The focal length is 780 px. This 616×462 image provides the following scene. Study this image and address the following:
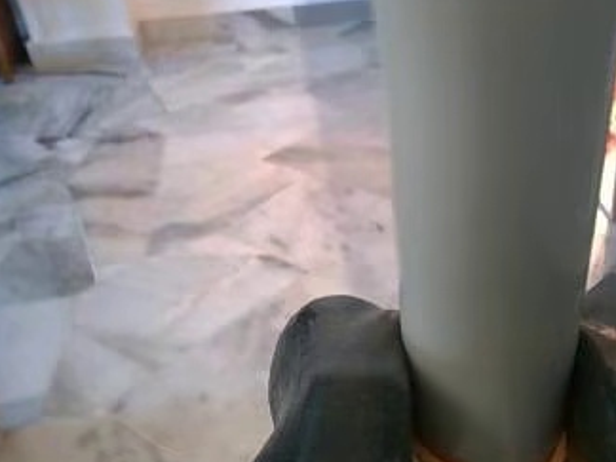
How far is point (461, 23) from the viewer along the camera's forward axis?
61 millimetres

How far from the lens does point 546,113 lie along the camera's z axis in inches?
2.45

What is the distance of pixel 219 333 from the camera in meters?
1.346

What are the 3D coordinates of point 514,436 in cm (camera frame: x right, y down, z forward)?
(2.3, 2.2, 8.2)

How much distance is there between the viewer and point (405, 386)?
0.077 meters

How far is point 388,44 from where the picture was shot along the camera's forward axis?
67 mm

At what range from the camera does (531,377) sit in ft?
0.254

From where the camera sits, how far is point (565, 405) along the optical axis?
0.273ft

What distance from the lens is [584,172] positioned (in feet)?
0.215

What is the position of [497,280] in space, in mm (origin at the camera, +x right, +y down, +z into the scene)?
(18, 5, 71)

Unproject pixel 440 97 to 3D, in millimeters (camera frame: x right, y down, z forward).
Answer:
(11, -11, 65)

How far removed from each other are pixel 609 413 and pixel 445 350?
0.68 inches

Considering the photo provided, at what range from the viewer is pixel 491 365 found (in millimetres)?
76
